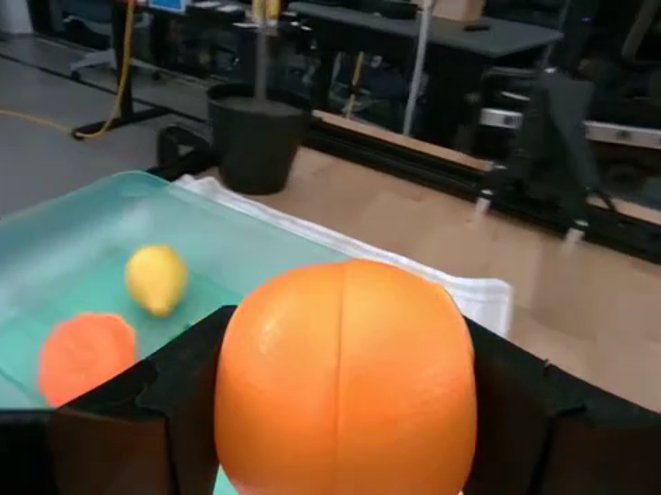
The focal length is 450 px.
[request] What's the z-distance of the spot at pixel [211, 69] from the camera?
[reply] It's about 368.1 cm away.
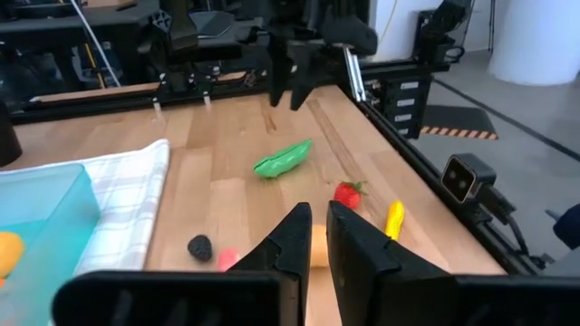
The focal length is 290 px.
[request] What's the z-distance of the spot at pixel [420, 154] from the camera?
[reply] It's about 43.6 cm away.
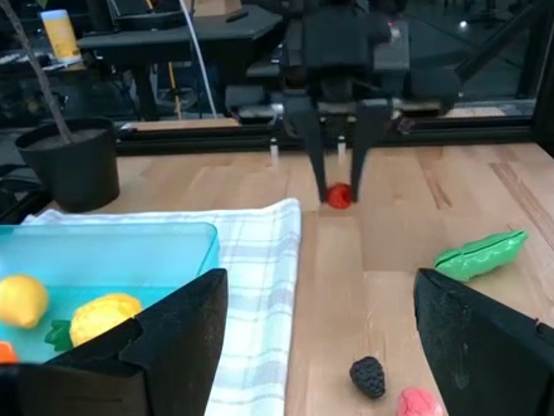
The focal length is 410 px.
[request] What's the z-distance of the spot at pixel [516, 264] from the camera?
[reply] It's about 37.9 cm away.
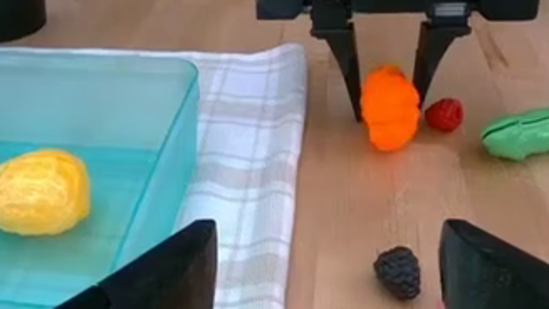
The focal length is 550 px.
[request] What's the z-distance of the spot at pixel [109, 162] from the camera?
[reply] It's about 36.4 cm away.
